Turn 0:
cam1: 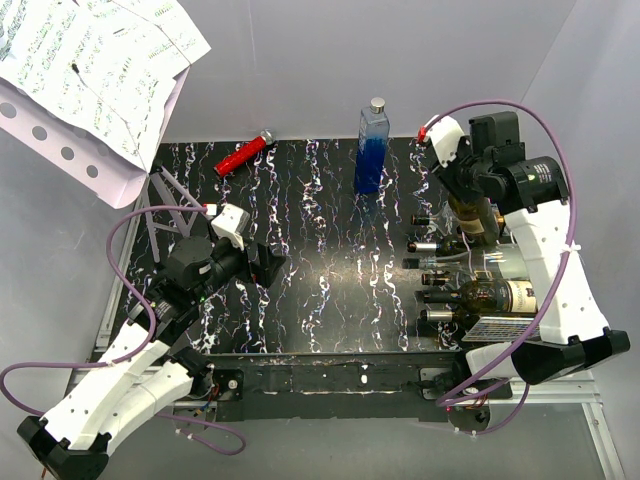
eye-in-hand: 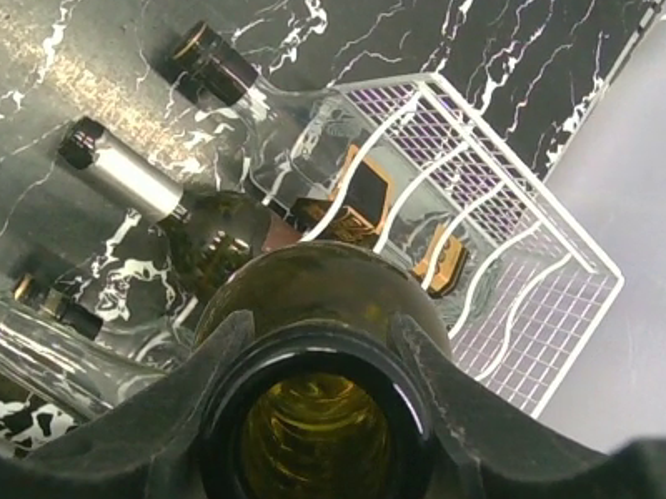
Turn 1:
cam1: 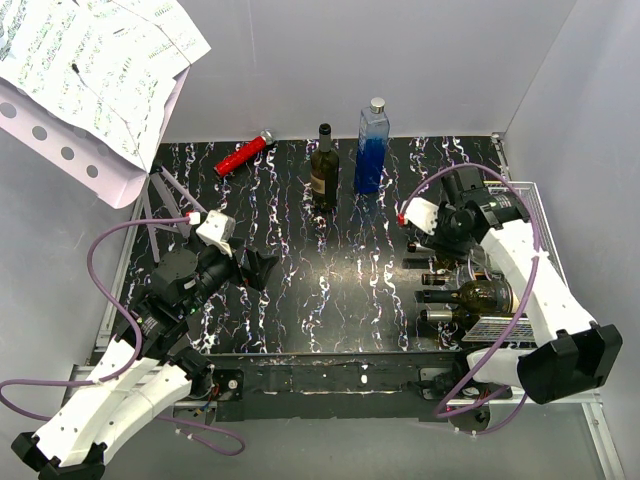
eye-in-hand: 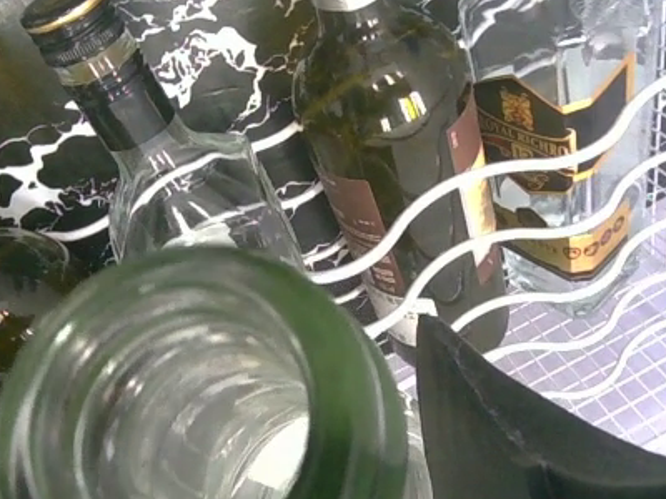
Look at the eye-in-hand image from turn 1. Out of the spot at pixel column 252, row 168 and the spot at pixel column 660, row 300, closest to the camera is the spot at pixel column 252, row 168.
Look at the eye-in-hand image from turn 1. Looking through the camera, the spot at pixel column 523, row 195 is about 314 mm away.
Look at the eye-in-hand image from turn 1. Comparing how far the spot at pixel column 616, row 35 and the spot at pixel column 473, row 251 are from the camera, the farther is the spot at pixel column 473, row 251.
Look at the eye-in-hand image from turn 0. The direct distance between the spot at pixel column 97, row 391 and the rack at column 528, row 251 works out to 287 mm.
